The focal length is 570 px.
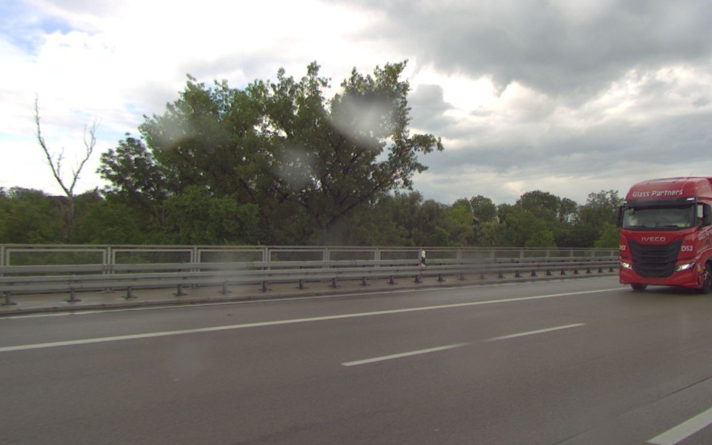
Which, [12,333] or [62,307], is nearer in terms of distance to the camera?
[12,333]

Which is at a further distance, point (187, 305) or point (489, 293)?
point (489, 293)

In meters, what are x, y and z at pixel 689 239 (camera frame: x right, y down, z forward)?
(10.64, 0.55, 18.12)

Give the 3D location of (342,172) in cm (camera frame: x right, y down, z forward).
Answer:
(-87, -296, 3556)

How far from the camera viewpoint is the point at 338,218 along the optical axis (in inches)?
1376

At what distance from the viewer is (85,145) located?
42.7 m

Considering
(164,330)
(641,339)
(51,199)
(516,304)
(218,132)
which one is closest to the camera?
(641,339)

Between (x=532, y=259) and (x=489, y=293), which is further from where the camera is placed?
(x=532, y=259)

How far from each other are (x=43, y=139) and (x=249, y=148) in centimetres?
1604

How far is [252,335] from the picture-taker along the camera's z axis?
9.31 meters

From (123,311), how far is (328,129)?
2022 cm

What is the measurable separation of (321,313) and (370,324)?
6.36 feet

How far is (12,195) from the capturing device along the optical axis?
3070 centimetres

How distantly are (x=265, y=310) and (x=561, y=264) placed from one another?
18931 millimetres

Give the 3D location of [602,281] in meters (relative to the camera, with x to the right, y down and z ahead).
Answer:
(10.40, 2.40, 23.94)

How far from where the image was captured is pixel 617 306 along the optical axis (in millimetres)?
14060

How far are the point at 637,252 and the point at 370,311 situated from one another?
1129 cm

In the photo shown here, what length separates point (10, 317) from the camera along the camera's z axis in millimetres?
11337

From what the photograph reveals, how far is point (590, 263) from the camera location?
29.5m

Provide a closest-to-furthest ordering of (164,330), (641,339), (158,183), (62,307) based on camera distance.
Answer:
(641,339) < (164,330) < (62,307) < (158,183)

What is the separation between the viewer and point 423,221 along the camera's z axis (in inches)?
2454

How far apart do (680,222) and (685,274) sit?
1639 mm

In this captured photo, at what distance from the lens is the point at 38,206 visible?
3305cm
